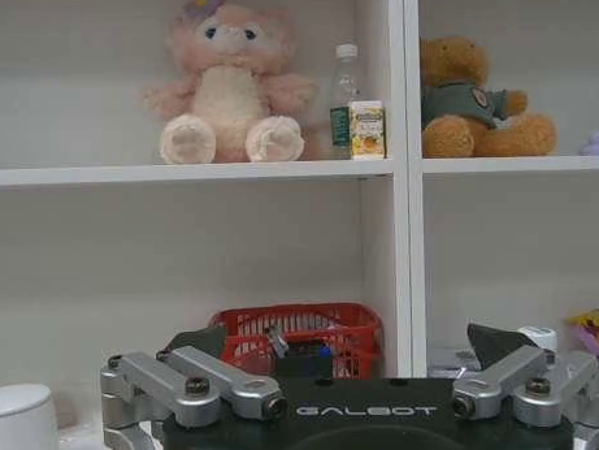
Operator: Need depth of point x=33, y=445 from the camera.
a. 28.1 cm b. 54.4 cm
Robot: b
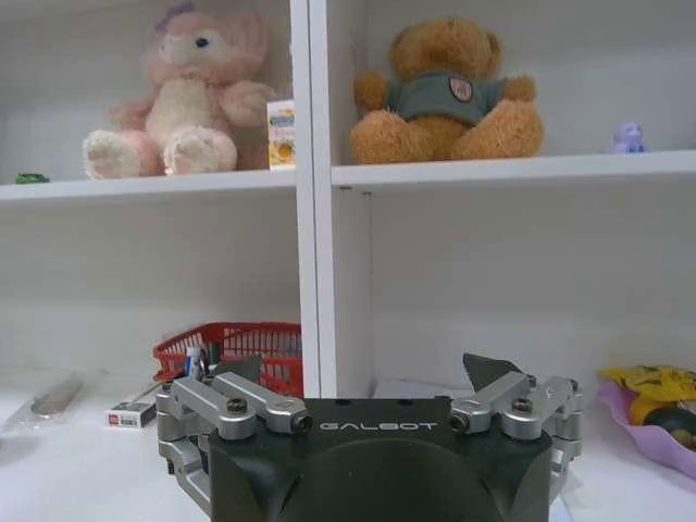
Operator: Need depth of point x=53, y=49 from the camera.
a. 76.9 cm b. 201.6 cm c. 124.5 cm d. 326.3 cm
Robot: a
